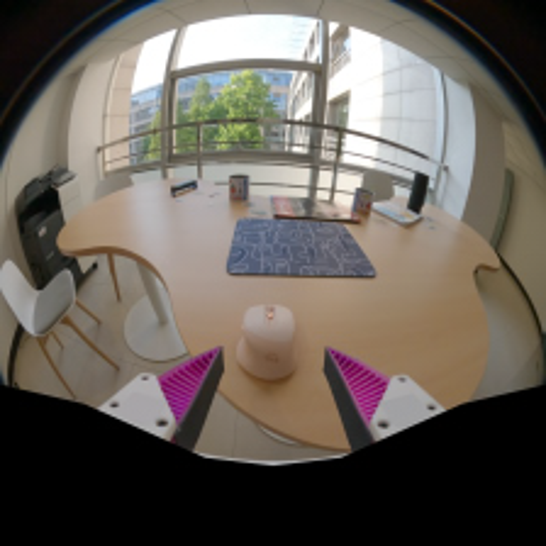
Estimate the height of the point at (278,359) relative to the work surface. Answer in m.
0.027
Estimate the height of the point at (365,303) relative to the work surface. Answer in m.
0.000
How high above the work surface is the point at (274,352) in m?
0.033
